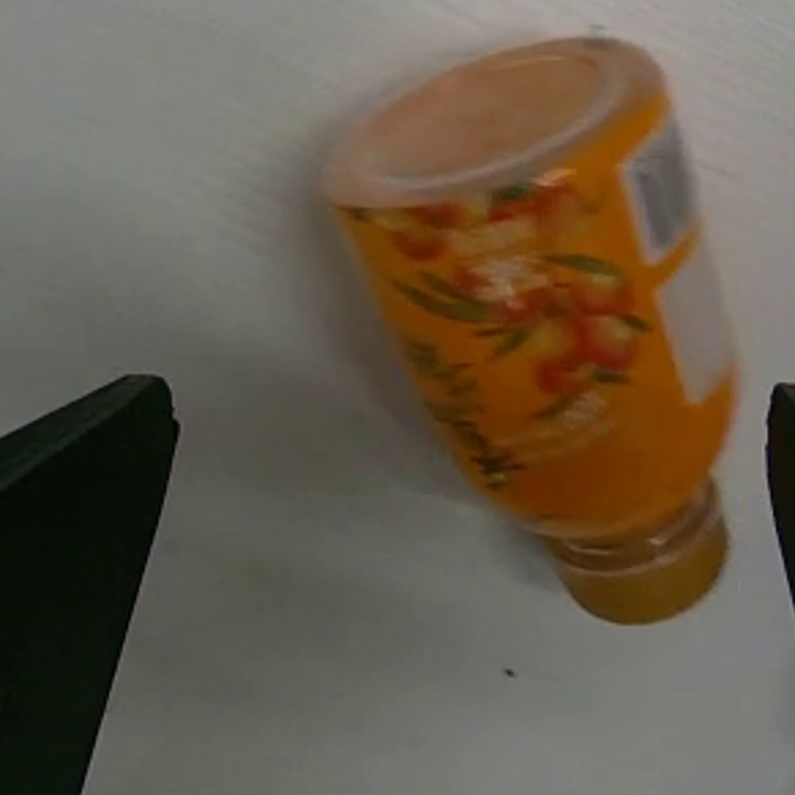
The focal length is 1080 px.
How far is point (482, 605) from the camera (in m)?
0.263
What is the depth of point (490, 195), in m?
0.166
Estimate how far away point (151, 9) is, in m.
0.220
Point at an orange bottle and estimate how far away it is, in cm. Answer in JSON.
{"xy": [512, 195], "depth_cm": 16.6}
